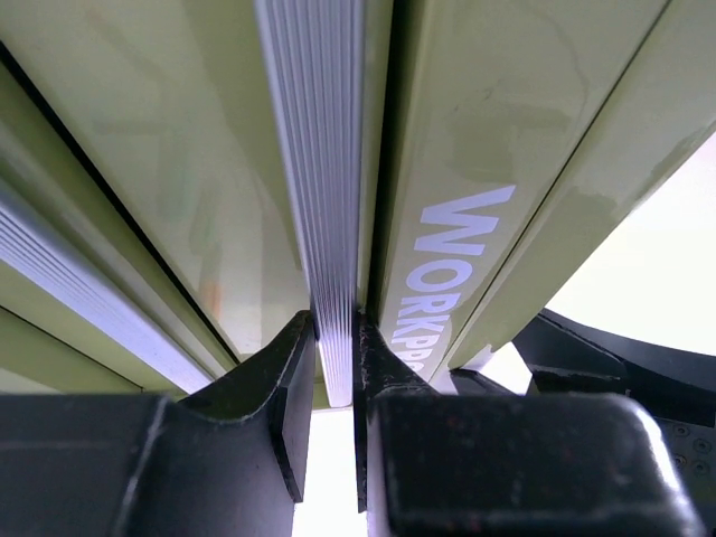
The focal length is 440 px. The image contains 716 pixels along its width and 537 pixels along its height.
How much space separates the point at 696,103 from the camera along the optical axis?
7.2cm

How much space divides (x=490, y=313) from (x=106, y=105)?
4.79 inches

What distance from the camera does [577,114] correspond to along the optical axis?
73 mm

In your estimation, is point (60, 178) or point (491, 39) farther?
point (60, 178)

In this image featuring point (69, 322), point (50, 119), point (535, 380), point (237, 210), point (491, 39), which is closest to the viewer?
point (491, 39)

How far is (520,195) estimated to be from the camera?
90mm

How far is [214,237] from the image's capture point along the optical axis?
4.44 inches

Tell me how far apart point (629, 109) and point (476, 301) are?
0.072 m

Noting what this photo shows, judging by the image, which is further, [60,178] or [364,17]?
[60,178]

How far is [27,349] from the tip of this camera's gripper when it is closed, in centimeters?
11.8

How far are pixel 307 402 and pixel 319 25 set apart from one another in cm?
8.7

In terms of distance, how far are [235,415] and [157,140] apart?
0.177 ft

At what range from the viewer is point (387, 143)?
0.284 ft

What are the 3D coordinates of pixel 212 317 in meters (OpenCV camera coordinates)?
(-0.049, 0.016, 0.156)

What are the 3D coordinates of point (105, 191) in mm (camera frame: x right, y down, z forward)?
(-56, -19, 101)

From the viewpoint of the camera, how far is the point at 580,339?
0.701 feet

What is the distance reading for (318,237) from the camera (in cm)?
10.5

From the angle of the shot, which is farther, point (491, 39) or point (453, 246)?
point (453, 246)

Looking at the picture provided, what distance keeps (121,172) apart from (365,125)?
0.052 m

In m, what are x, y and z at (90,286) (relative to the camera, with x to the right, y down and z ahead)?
(-0.068, 0.004, 0.113)

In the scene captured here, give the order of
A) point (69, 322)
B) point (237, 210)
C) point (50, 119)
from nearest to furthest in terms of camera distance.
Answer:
point (50, 119), point (237, 210), point (69, 322)

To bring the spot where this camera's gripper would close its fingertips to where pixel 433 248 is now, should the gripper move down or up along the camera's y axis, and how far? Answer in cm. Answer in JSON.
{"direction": "up", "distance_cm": 2.2}

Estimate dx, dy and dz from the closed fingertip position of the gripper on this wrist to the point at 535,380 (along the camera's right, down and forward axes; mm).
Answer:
(117, 48, 112)

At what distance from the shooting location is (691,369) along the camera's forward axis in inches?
8.02

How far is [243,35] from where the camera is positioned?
0.064 meters

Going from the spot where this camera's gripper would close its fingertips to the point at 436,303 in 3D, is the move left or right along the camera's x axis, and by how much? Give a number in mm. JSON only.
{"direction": "right", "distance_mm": 32}

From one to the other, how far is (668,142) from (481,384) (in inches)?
5.45
